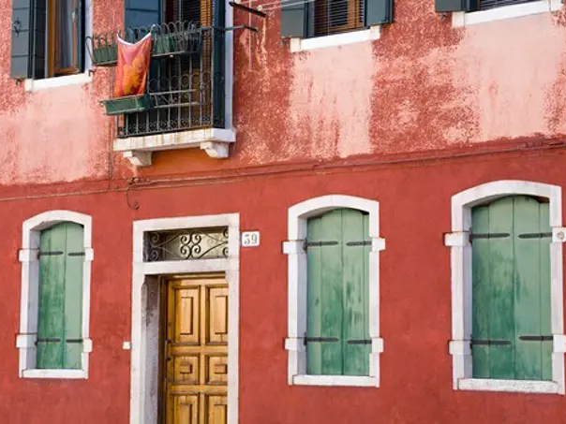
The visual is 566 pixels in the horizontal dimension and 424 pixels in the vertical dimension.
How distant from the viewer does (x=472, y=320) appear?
51.8ft

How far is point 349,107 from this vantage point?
55.2 feet

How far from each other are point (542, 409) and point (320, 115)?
424cm

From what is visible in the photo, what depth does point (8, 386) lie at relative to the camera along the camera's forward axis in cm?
1979

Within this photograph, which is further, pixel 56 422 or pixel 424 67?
pixel 56 422

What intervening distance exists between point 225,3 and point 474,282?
15.4 ft

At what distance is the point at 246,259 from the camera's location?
1762 cm

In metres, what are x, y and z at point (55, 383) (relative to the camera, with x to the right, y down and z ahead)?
(-2.85, 2.15, 19.29)

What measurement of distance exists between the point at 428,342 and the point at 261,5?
4515 mm

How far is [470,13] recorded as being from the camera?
52.2ft

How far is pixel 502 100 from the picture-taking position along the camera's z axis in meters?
15.5

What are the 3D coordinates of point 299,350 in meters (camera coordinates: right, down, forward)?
(0.18, 1.54, 17.05)

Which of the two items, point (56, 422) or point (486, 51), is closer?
point (486, 51)

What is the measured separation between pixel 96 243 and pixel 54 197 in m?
0.94

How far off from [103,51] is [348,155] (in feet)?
12.1

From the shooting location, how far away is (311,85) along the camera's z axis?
17.2 m

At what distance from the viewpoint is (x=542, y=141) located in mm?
15167

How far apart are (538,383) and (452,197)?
7.03 feet

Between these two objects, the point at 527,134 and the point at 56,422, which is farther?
the point at 56,422

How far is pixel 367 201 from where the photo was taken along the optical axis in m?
16.6

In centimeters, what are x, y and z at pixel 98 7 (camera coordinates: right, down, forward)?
(-234, -260, 1948)
